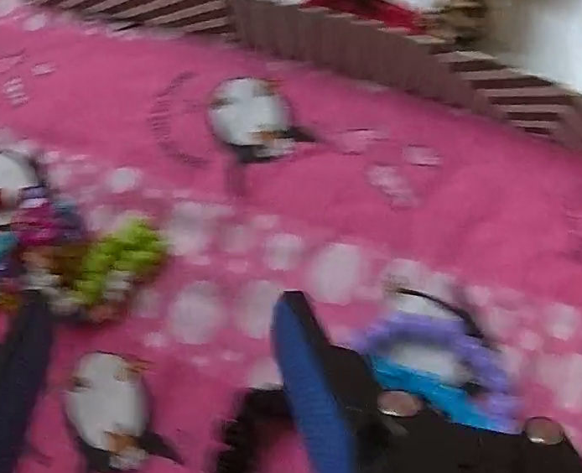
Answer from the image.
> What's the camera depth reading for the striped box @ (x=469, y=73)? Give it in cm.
19.8 centimetres
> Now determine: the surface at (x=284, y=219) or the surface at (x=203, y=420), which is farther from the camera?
the surface at (x=284, y=219)
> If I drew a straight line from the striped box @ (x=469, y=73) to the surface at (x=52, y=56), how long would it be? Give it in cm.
20.8 centimetres
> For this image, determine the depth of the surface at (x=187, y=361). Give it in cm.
18.2 centimetres
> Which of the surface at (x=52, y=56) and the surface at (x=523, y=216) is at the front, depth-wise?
the surface at (x=523, y=216)
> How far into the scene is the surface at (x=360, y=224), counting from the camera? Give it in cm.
20.3 centimetres
